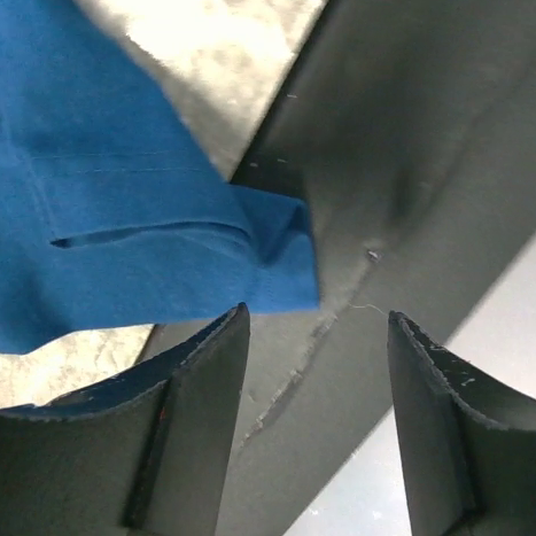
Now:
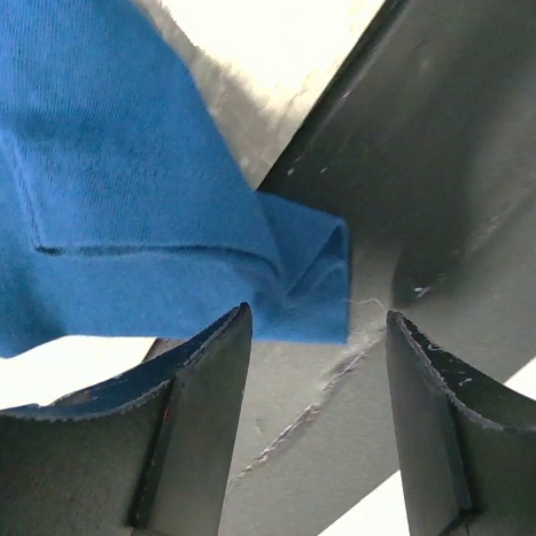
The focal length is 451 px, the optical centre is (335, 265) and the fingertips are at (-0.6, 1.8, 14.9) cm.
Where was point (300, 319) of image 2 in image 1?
[277, 289]
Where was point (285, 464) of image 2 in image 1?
[279, 429]
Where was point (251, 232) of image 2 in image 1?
[227, 208]
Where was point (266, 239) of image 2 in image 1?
[239, 214]
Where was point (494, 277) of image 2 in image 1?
[434, 235]
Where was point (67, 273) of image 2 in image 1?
[69, 273]
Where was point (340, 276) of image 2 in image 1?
[305, 246]
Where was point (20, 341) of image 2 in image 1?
[33, 338]
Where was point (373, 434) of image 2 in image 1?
[353, 390]
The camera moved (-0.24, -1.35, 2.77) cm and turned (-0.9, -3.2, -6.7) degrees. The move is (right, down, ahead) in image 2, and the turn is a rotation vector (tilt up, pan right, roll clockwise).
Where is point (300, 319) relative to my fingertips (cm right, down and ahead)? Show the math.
Same point in image 1: (277, 289)
Lens distortion: small
Corrected for the turn = (277, 289) rotated by (0.9, 3.2, 6.7) degrees = (300, 276)
Disparity in y = 276 - 319 = -43 px
Pixels from centre = 276 - 265 = 11 px
Depth = (focal length * move down - pixels from centre * move ahead) / disparity = (451 * (-1.35) - 11 * 2.77) / (-43) = (-608.85 - 30.47) / (-43) = -639.32 / (-43) = 14.9 cm
Right of the camera = (x - centre x) * depth / focal length = (300 - 335) * 14.9 / 451 = -1.2 cm
Down from the camera = (y - centre y) * depth / focal length = (319 - 265) * 14.9 / 451 = 1.8 cm
From the fingertips = (right, down, depth) - fingertips = (-1.2, 1.8, 14.9) - (-0.6, 1.8, 14.9) = (-0.6, 0.0, 0.0) cm
If I closed now, would that point be between the fingertips? yes
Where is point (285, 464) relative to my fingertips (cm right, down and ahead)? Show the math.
Same point in image 1: (279, 429)
Lens distortion: small
Corrected for the turn = (279, 429) rotated by (0.9, 3.2, 6.7) degrees = (287, 414)
Disparity in y = 414 - 464 = -50 px
Pixels from centre = 414 - 265 = 149 px
Depth = (focal length * move down - pixels from centre * move ahead) / disparity = (451 * (-1.35) - 149 * 2.77) / (-50) = (-608.85 - 412.73) / (-50) = -1021.58 / (-50) = 20.4 cm
Right of the camera = (x - centre x) * depth / focal length = (285 - 335) * 20.4 / 451 = -2.3 cm
Down from the camera = (y - centre y) * depth / focal length = (464 - 265) * 20.4 / 451 = 9.0 cm
From the fingertips = (right, down, depth) - fingertips = (-2.3, 9.0, 20.4) - (-0.6, 1.8, 14.9) = (-1.7, 7.2, 5.5) cm
If I closed now, would that point be between the fingertips? no
